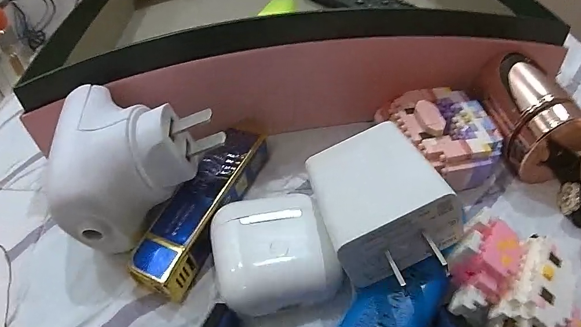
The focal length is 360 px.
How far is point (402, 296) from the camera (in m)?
0.108
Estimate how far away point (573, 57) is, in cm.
23.5
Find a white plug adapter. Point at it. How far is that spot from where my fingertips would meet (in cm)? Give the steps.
Where the fingertips would meet: at (332, 310), depth: about 13.1 cm
White plug adapter: at (387, 208), depth: about 10.4 cm
Forward = object depth - fingertip depth = 10.4 - 13.1 = -2.7 cm
Right of the fingertips: about 1.6 cm
Down from the fingertips: about -3.7 cm
Distance = sqrt(forward^2 + right^2 + down^2) = sqrt((-2.7)^2 + 1.6^2 + (-3.7)^2) = 4.9 cm
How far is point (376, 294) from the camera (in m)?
0.108
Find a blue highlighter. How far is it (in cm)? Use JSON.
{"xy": [384, 326], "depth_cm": 10.2}
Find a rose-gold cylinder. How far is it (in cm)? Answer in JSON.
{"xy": [532, 111], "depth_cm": 13.5}
